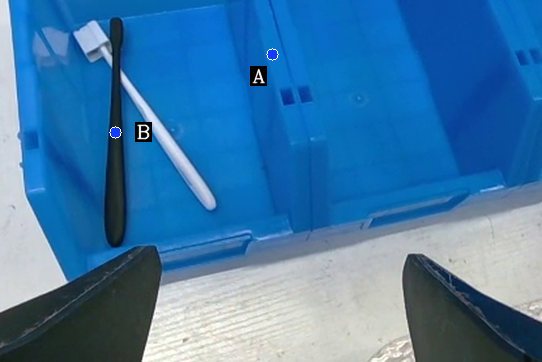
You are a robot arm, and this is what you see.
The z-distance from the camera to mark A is 11.8in.
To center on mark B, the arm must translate left.
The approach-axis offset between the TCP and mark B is 7.9in.
